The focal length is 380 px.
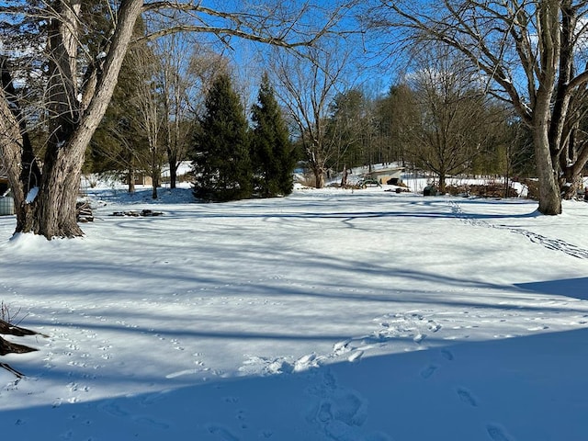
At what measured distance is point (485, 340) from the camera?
3.07 metres

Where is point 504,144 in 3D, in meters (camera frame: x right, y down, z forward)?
(15.53, -5.58, 28.33)

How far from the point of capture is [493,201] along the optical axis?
51.4 feet

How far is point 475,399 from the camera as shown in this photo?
227cm

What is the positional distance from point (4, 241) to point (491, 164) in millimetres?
40398

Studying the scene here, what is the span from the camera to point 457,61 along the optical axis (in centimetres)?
1169

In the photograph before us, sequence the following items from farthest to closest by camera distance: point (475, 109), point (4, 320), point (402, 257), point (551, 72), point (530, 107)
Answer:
point (475, 109) → point (530, 107) → point (551, 72) → point (402, 257) → point (4, 320)

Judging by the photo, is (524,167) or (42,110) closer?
(42,110)

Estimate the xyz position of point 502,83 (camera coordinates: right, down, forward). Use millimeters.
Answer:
(5819, -3841, 10758)

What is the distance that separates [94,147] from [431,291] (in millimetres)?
23634

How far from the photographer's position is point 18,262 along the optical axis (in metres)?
6.22

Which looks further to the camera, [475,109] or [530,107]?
[475,109]

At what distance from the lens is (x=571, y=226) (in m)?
9.13

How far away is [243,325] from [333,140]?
28656 millimetres

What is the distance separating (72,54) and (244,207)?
772 cm

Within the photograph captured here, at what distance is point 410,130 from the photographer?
27891 mm

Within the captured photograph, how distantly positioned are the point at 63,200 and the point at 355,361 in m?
6.87

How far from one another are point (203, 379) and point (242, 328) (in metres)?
0.92

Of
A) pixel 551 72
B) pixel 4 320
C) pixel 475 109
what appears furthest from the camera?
pixel 475 109

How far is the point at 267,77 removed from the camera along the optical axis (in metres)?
21.7

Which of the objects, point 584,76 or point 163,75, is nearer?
point 584,76

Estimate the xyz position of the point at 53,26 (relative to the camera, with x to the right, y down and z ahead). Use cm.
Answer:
(-477, -386, 764)

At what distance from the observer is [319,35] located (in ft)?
28.3
